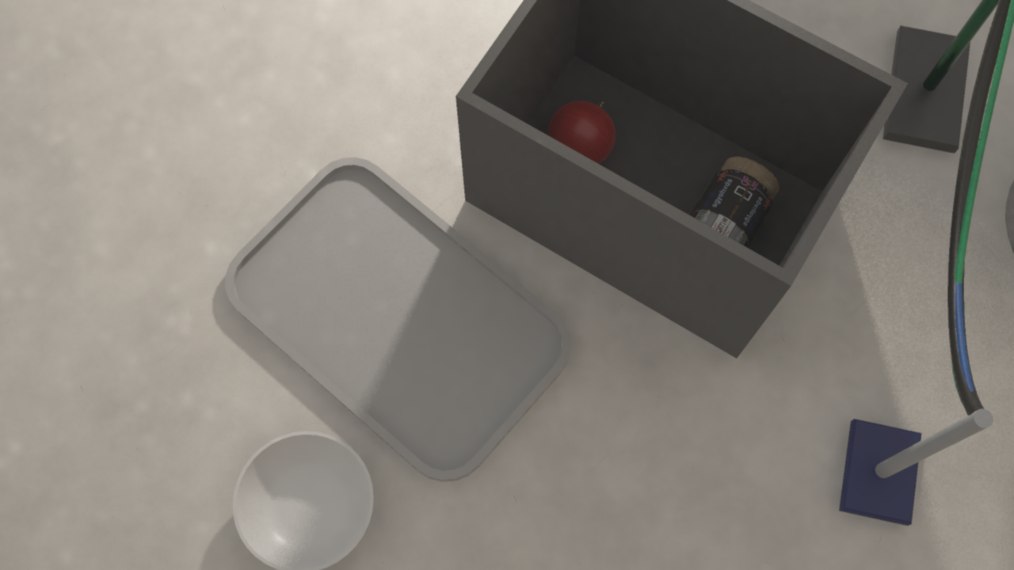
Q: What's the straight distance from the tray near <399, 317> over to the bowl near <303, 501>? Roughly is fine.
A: Taking depth into account, the tray near <399, 317> and the bowl near <303, 501> are 190 millimeters apart.
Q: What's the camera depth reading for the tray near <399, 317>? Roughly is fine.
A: In this image, the depth of the tray near <399, 317> is roughly 1099 millimeters.
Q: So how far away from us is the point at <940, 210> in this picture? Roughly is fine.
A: In this image, the depth of the point at <940, 210> is roughly 1135 millimeters.
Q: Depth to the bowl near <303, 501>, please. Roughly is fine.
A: The estimated depth of the bowl near <303, 501> from the camera is 1045 millimeters.
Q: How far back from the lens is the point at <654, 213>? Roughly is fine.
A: The distance from the camera to the point at <654, 213> comes out to 907 millimeters.
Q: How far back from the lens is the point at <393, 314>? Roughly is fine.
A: The distance from the camera to the point at <393, 314> is 1100 millimeters.
